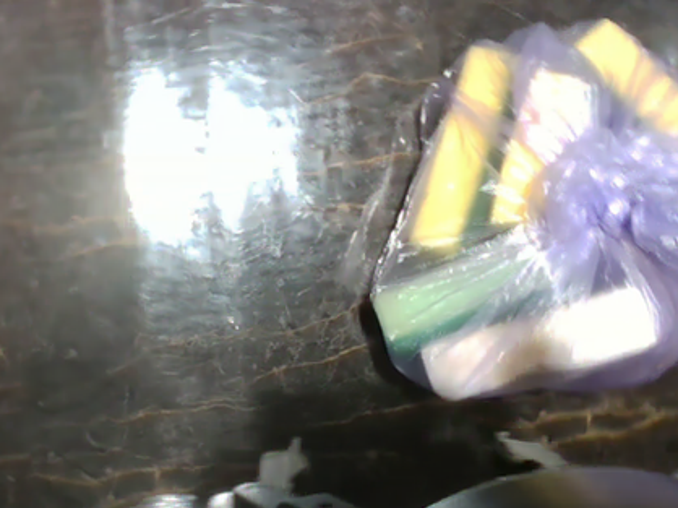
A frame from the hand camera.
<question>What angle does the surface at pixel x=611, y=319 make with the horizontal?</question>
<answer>4°.</answer>
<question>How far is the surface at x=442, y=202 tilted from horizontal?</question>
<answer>35°.</answer>
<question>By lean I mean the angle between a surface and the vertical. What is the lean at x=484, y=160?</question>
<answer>50°.</answer>
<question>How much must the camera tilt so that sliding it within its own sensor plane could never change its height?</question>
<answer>8°.</answer>
